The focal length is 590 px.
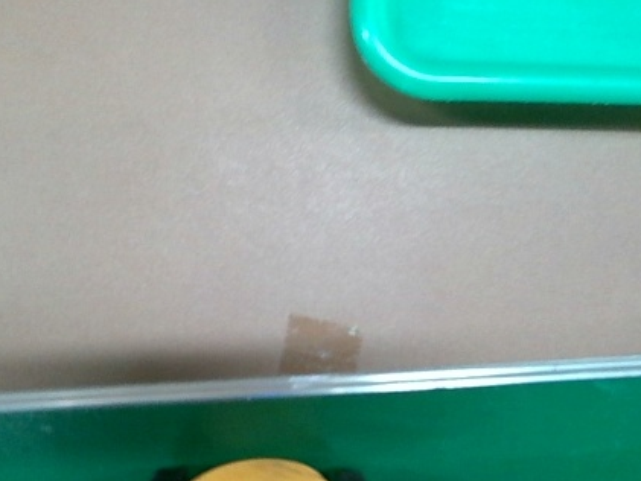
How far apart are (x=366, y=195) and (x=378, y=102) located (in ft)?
0.118

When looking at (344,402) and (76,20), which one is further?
(76,20)

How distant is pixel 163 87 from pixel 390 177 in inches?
3.68

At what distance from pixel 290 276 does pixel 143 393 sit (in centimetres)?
8.3

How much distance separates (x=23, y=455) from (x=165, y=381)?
76 millimetres

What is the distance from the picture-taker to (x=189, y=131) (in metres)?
0.228

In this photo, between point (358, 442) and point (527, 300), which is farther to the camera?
point (527, 300)

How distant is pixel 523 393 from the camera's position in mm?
159

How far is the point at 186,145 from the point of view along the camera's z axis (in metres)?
0.228

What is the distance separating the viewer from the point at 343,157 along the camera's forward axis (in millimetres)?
231

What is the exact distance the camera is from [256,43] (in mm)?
231

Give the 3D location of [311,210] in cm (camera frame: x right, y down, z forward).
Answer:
(-0.4, -1.1, 22.9)

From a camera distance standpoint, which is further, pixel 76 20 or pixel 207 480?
pixel 76 20

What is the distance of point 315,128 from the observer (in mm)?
231

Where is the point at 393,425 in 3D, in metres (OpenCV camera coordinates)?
(0.020, 0.050, 0.156)

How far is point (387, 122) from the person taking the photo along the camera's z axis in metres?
0.233

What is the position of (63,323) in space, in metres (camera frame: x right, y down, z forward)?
(-0.099, 0.032, 0.221)

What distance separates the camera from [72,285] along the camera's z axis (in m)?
0.222

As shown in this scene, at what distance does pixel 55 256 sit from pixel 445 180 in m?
0.153

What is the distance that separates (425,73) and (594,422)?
0.125 metres

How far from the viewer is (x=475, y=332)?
23.1cm
